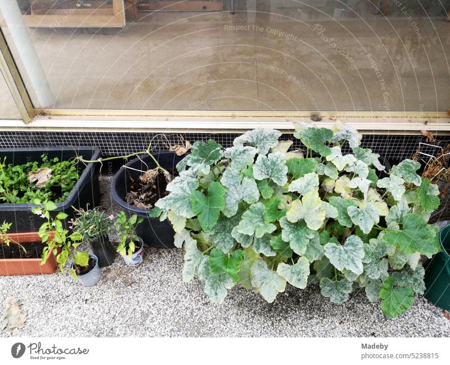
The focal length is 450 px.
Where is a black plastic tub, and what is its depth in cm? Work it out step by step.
Pixel: (122, 186)
Edge pixels: (140, 156), (153, 246)
Size in the image = √((153 − 140)² + (246 − 156)²) = 91 px
Physical size ≈ 41.1 cm
Depth = focal length × physical size ÷ size in the image = 450 × 41.1 ÷ 91 = 203.2 cm
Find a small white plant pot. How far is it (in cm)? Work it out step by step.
Pixel: (135, 256)
Edge pixels: (128, 265), (143, 242)
Size in the image = √((143 − 128)² + (265 − 242)²) = 27 px
Physical size ≈ 12.1 cm
Depth = focal length × physical size ÷ size in the image = 450 × 12.1 ÷ 27 = 201.7 cm
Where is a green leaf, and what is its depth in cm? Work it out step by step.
Pixel: (414, 237)
Edge pixels: (386, 231), (439, 243)
Size in the image = √((439 − 386)² + (243 − 231)²) = 54 px
Physical size ≈ 18.5 cm
Depth = focal length × physical size ÷ size in the image = 450 × 18.5 ÷ 54 = 154.2 cm
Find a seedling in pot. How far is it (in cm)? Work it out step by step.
Pixel: (61, 240)
Edge pixels: (35, 199), (81, 274)
Size in the image = √((81 − 35)² + (274 − 199)²) = 88 px
Physical size ≈ 35.5 cm
Depth = focal length × physical size ÷ size in the image = 450 × 35.5 ÷ 88 = 181.5 cm
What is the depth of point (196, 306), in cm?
181.7
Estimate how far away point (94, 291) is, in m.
1.88
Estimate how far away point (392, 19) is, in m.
2.17
